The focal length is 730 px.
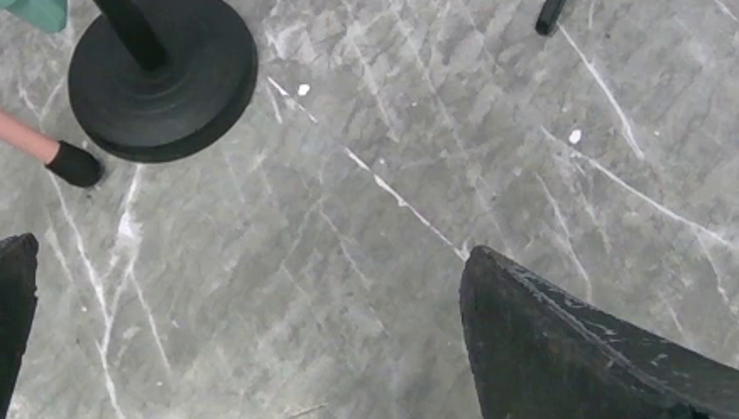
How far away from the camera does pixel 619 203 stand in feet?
1.200

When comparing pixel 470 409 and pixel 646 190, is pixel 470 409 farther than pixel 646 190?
No

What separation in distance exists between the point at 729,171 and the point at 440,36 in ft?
0.512

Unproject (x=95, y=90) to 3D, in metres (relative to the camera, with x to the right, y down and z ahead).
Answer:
(-0.153, -0.066, 0.390)

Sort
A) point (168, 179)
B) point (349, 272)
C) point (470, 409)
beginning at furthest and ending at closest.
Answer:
point (168, 179) > point (349, 272) > point (470, 409)

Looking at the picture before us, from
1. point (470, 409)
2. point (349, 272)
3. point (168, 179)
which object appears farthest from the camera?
point (168, 179)

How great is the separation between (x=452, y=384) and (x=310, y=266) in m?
0.087

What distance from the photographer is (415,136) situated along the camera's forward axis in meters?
0.385

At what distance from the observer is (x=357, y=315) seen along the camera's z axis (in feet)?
1.167

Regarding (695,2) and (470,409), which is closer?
(470,409)

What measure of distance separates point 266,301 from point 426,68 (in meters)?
0.151

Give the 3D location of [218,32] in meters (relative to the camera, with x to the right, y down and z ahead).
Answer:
(-0.085, -0.099, 0.399)

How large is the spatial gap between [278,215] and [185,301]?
64mm

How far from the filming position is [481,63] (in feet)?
1.302

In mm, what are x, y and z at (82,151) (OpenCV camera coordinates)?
(-155, -31, 378)

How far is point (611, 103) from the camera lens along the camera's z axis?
0.383m

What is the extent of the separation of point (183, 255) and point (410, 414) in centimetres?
13.6

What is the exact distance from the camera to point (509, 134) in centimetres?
38.2

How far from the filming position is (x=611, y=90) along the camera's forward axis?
0.386 metres

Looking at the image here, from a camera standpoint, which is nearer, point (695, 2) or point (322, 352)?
point (322, 352)

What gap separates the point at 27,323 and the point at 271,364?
21.7 cm

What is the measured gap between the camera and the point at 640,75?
1.272 feet

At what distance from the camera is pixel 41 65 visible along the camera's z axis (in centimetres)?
41.8
